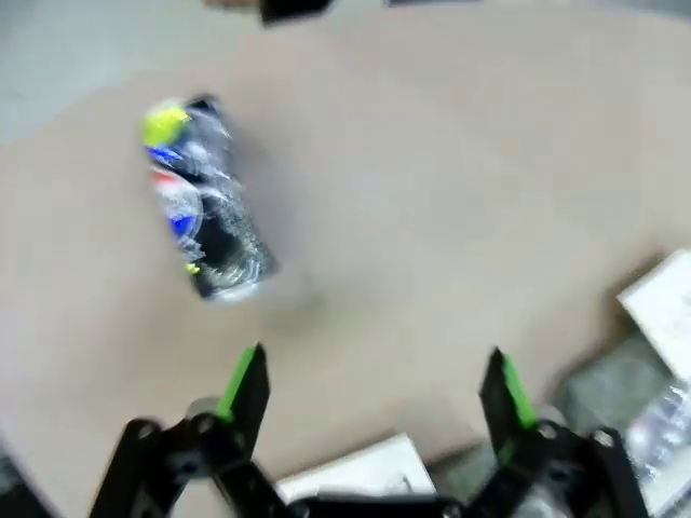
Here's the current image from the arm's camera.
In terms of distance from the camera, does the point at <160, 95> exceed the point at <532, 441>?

yep

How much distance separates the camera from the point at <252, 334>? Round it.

approx. 22cm

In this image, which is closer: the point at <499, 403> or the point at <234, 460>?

the point at <234, 460>

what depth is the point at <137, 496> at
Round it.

approx. 7cm

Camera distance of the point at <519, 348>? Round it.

approx. 30cm

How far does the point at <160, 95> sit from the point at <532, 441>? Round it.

approx. 25cm

